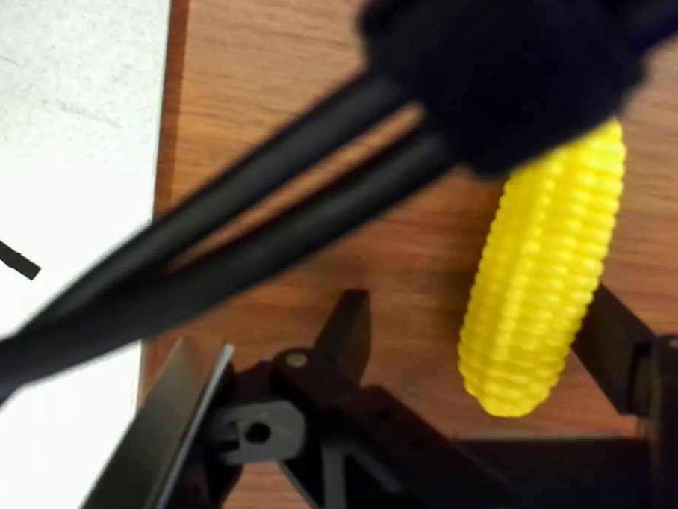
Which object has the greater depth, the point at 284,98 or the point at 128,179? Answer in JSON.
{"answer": "point at 128,179"}
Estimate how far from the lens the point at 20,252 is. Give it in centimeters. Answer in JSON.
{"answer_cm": 98.9}
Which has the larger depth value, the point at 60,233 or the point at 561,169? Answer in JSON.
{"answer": "point at 60,233"}
